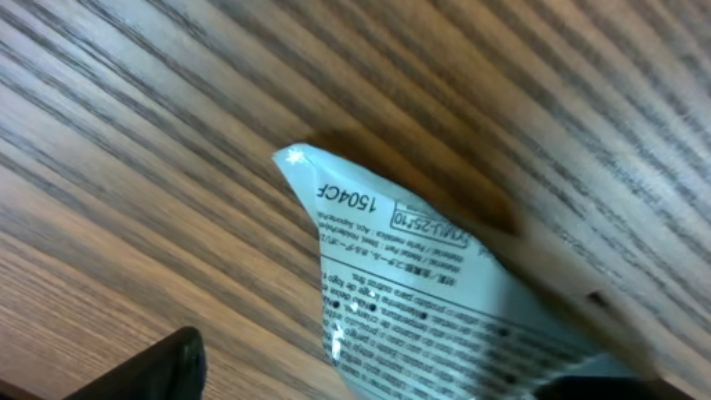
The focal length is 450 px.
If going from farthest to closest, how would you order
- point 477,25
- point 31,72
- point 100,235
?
1. point 100,235
2. point 31,72
3. point 477,25

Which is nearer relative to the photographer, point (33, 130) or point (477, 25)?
point (477, 25)

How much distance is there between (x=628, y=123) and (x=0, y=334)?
0.635ft

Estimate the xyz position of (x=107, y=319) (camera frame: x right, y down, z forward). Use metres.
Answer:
(-0.076, 0.036, 0.143)

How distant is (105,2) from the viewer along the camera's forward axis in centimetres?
8.9

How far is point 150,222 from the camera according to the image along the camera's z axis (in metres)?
0.118

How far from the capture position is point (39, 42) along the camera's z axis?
0.314 feet

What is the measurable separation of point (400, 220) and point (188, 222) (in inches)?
2.25

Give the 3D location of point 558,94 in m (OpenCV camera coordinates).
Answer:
(0.039, -0.020, 0.084)

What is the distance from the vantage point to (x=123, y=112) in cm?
10.2

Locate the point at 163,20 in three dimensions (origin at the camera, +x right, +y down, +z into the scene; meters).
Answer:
(-0.037, -0.035, 0.089)

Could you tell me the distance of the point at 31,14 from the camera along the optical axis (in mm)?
93

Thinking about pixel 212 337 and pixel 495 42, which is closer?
pixel 495 42

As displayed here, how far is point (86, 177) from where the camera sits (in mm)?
114

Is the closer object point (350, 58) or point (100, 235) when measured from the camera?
point (350, 58)

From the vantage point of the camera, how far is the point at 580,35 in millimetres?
78

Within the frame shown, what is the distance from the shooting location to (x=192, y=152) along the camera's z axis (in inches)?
4.12

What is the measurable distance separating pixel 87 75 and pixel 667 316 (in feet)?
0.486

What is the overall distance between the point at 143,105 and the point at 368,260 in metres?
0.060

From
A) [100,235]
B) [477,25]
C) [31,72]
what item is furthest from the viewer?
[100,235]

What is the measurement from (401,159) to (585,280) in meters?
0.055

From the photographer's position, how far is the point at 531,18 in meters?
0.078

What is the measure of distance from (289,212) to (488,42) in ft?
0.194
